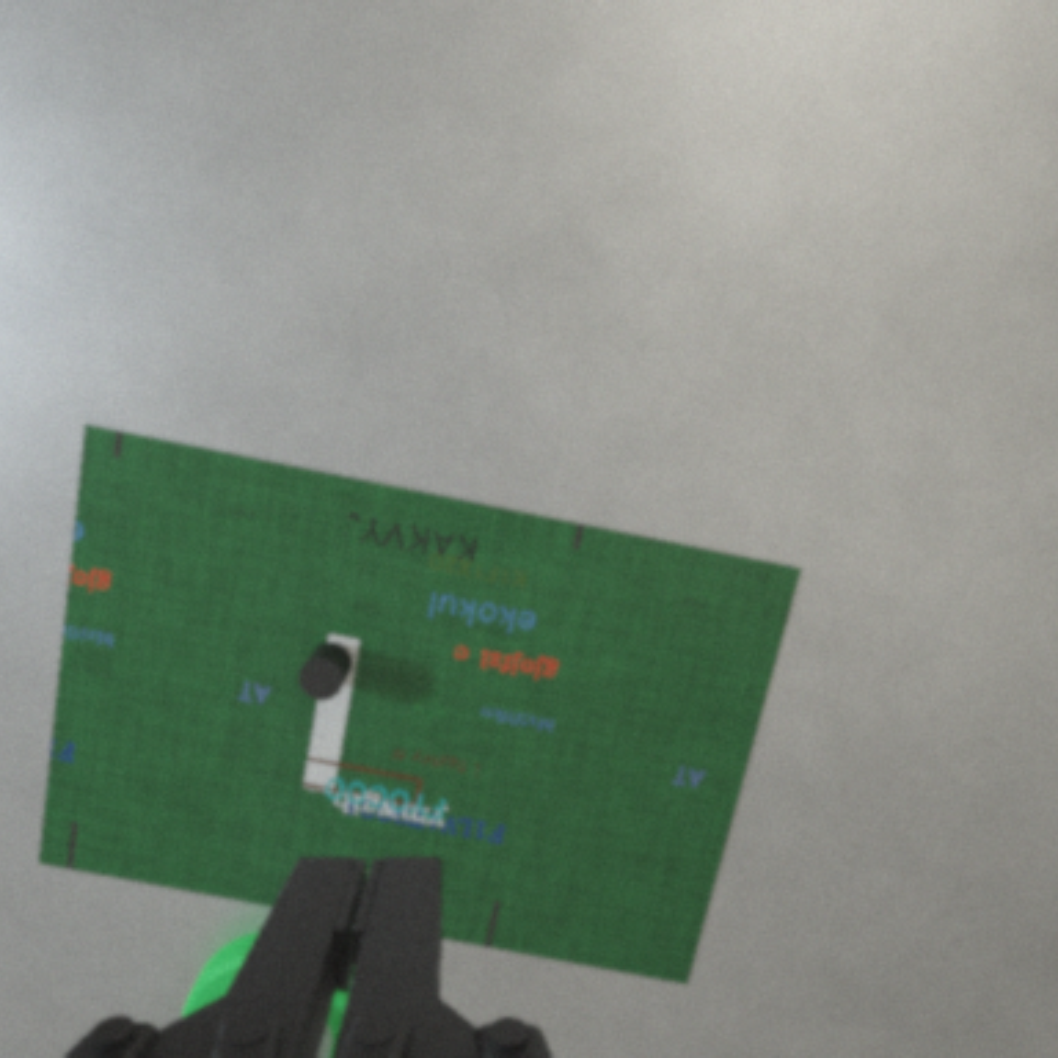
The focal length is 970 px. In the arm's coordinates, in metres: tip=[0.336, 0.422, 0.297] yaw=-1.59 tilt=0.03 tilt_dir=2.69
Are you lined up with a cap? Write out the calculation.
Cap: at (326, 670)
Going straight down, the gripper lands at: (474, 516)
Offset right in the picture ≈ -0.064 m
Offset up in the picture ≈ -0.065 m
Picture right, in the arm's axes = (cos(yaw), sin(yaw)) = (cos(-1.59), sin(-1.59)) = (-0.019, -1.000)
Picture up, in the arm's axes = (-sin(yaw), cos(yaw)) = (1.000, -0.019)
Move = offset right × picture right + offset up × picture up = -0.064 × (-0.019, -1.000) + (-0.065) × (1.000, -0.019) = (-0.064, 0.065) m
Goal = tip + move = (0.336, 0.422) + (-0.064, 0.065) = (0.272, 0.487) m
Distance to move = √((-0.064)² + 0.065²) = 0.091 m
Lined up (within 0.02 m)? 0.091 ≥ 0.02, so no
